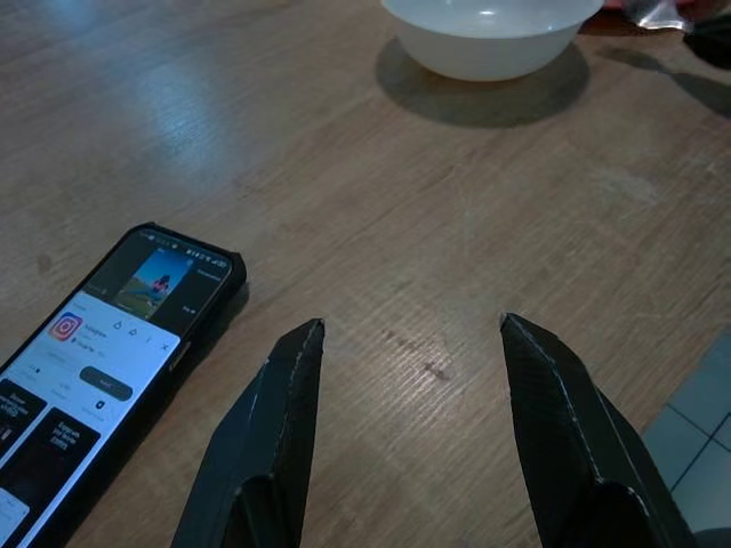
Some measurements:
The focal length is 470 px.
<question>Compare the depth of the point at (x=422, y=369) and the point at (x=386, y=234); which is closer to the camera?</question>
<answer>point at (x=422, y=369)</answer>
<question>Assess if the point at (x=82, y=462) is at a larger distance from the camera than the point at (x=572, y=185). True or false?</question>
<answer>false</answer>
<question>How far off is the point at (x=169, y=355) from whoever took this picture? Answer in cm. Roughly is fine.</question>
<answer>19</answer>
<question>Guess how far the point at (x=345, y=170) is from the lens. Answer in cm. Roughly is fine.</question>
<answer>28</answer>
